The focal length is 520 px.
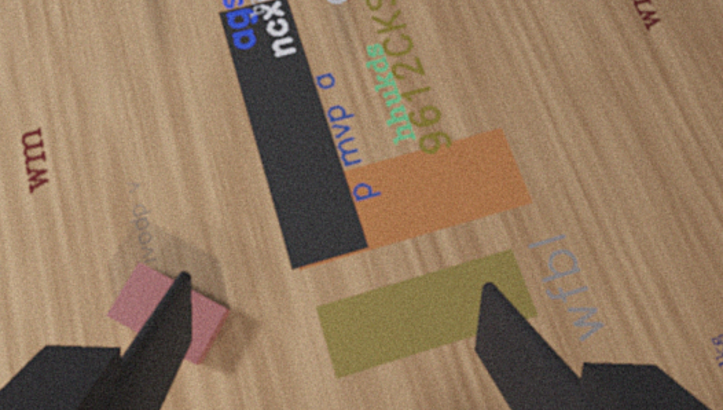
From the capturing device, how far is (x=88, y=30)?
0.263 m

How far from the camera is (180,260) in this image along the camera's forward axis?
236mm

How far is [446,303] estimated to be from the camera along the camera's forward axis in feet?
0.802

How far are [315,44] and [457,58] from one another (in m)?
0.075

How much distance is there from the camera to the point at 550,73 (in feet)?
0.931

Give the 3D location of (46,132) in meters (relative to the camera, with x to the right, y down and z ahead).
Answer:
(-0.157, -0.036, 0.246)

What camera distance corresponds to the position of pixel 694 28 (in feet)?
0.986

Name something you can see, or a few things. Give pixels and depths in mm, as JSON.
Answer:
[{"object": "block", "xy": [149, 295], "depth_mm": 218}]

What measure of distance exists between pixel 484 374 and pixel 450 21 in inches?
7.17

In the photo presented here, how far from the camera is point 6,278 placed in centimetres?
22.5

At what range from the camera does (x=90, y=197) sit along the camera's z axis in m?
0.240

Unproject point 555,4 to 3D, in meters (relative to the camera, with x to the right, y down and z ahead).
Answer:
(0.105, -0.109, 0.296)

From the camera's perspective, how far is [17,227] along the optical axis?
23.2cm

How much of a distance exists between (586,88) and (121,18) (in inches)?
9.76
